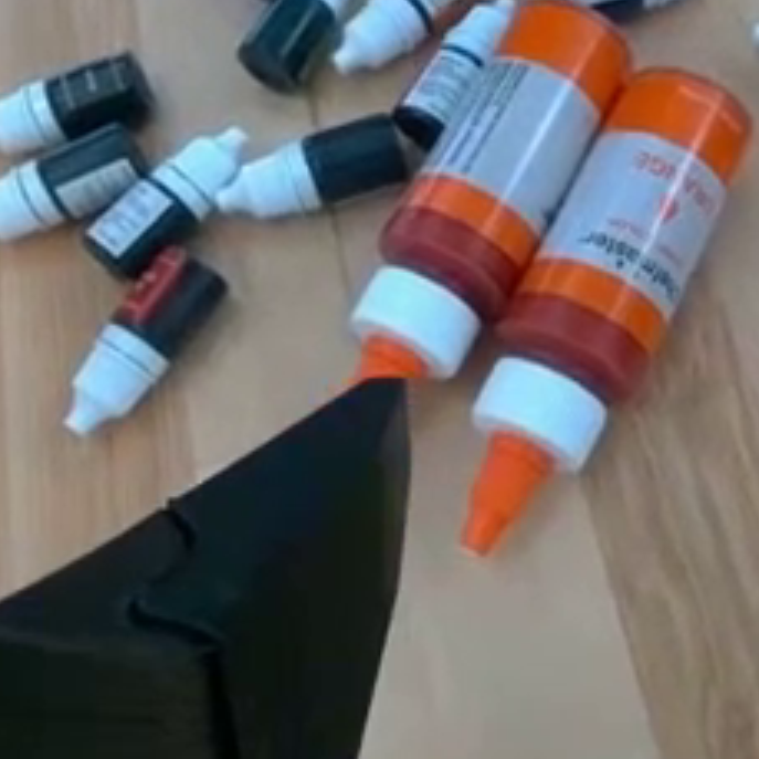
Loading items starting from the right side of the image, is the orange food coloring bottle at [581, 329] loaded after or before the white cap at [412, 313]?
a) after
b) before
-> b
Which side of the orange food coloring bottle at [581, 329] is the inner side, facing the white cap at [412, 313], in the image, left or right?
a) right
b) left
-> b
